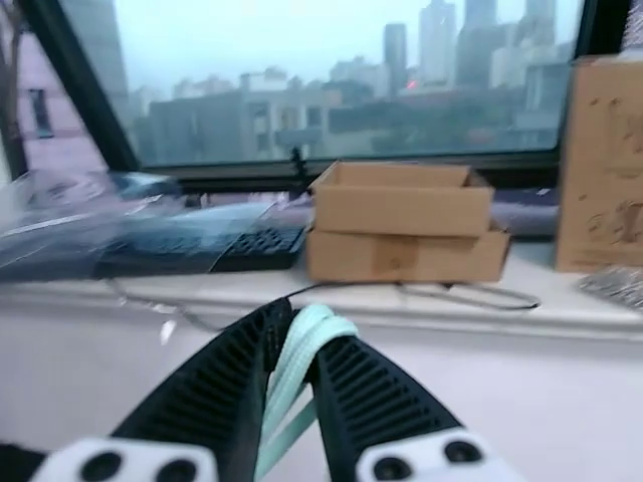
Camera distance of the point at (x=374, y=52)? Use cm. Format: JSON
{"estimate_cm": 69.9}
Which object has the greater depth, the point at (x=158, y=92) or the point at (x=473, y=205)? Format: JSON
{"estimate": "point at (x=158, y=92)"}
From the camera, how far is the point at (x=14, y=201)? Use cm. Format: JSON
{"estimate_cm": 63.0}
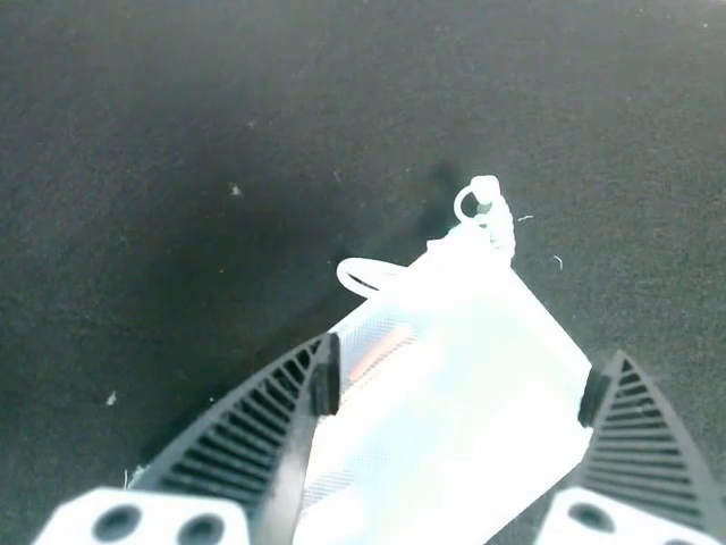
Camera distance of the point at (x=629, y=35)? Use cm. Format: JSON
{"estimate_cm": 34.6}
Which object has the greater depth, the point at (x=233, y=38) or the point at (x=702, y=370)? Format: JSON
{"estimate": "point at (x=233, y=38)"}
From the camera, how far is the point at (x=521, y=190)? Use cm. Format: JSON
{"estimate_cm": 32.1}
